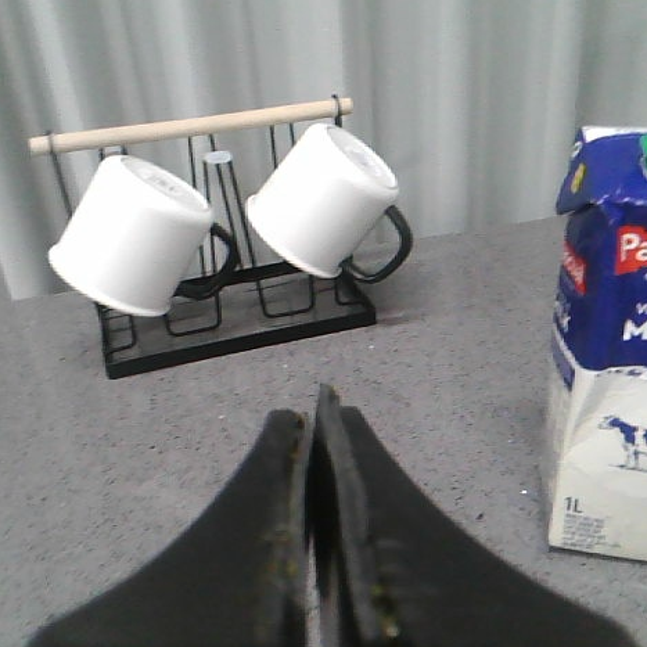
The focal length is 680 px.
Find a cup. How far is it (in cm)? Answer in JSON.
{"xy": [137, 226], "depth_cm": 45.5}
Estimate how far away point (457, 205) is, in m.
0.762
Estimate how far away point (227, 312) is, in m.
0.608
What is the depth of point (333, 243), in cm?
51.0
